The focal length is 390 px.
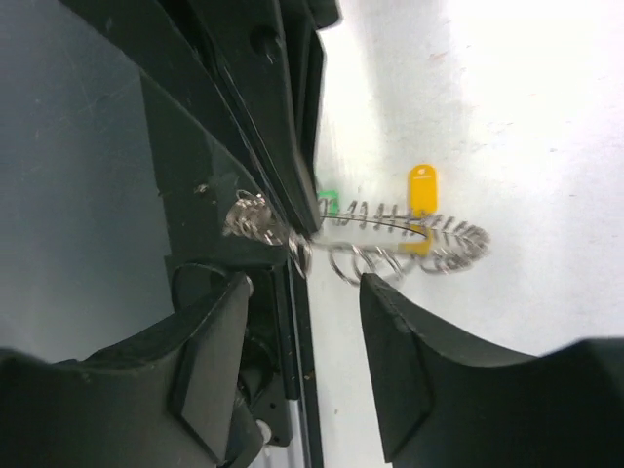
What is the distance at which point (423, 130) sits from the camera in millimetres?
313

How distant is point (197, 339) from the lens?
3.26 inches

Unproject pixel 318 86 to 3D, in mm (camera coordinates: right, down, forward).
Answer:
(3, -59, 156)

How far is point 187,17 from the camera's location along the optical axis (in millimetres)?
93

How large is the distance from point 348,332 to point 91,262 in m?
0.32

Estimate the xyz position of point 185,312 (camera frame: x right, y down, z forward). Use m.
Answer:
(-0.033, 0.021, 0.101)

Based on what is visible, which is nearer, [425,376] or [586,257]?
[425,376]

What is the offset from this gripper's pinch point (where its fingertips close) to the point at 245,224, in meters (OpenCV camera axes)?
(-0.029, -0.023, 0.041)

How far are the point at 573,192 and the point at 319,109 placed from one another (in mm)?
236

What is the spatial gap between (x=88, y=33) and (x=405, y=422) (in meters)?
0.47

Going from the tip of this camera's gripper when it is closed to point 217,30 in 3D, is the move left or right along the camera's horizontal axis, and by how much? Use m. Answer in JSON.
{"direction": "left", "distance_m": 0.020}

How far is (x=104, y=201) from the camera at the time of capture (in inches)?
16.95

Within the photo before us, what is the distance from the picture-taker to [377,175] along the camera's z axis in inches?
13.04

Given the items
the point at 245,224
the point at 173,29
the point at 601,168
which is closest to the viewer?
the point at 173,29

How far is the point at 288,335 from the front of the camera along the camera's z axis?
38.5 centimetres

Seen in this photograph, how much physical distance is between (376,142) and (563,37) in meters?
0.15

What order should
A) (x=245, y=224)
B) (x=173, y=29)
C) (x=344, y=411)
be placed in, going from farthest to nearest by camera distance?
(x=344, y=411) > (x=245, y=224) > (x=173, y=29)

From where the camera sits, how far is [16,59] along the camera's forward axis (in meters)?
0.43

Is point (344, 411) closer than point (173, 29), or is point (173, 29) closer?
point (173, 29)

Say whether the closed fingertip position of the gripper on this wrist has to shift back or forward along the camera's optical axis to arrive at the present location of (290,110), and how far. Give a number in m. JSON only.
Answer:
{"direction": "back", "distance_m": 0.032}

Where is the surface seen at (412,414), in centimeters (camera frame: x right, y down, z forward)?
(2.0, 3.6, 7.5)

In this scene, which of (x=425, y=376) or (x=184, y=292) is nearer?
(x=425, y=376)

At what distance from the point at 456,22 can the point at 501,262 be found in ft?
0.63

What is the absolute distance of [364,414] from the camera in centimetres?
37.9

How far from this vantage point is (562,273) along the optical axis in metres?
0.30

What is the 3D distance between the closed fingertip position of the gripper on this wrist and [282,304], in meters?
0.24

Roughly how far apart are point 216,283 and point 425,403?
1.116 ft
